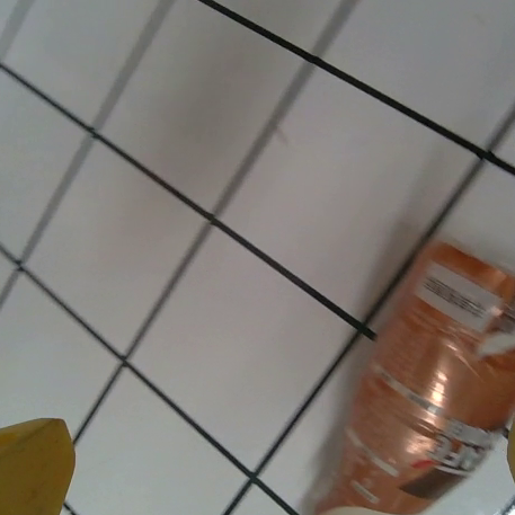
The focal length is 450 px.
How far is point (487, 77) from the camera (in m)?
0.206
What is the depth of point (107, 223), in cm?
26.9
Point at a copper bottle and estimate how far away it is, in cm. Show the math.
Pixel: (435, 396)
Opposite edges: (358, 380), (494, 442)
Apparent size = sqrt((494 - 358)^2 + (442 - 380)^2) = 149 px
Real size ≈ 5.3 cm
Depth = focal length * real size / apparent size = 450 * 5.3 / 149 = 16.0 cm
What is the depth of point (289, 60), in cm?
23.6
